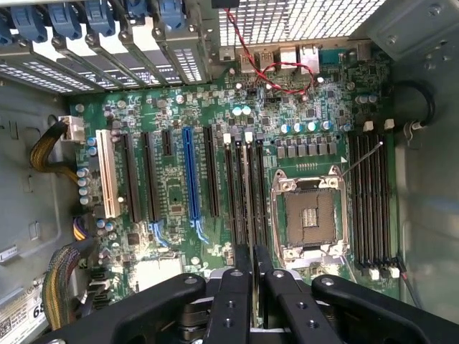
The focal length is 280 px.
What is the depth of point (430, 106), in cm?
23.1
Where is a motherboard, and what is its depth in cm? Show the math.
Location: (195, 171)
Opposite edges: (79, 186), (394, 172)
Apparent size = sqrt((394 - 79)**2 + (186 - 172)**2) = 315 px
Physical size ~ 32.3 cm
Distance from the camera = focal length * physical size / apparent size = 280 * 32.3 / 315 = 28.7 cm
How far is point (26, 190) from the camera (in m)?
0.225
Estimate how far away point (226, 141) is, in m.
0.269
